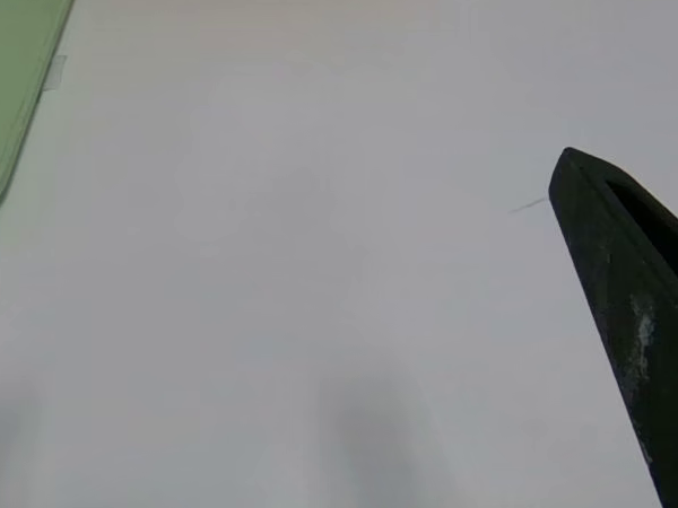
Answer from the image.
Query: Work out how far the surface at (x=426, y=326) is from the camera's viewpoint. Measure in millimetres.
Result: 235 millimetres
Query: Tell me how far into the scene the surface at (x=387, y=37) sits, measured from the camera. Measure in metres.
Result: 0.354 metres
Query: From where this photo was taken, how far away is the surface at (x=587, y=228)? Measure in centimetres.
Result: 11.6 centimetres
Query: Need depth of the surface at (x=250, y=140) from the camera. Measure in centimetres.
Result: 29.4 centimetres
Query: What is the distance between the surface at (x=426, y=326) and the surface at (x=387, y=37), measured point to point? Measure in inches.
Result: 6.8 inches
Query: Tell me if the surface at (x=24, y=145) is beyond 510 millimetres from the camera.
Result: no
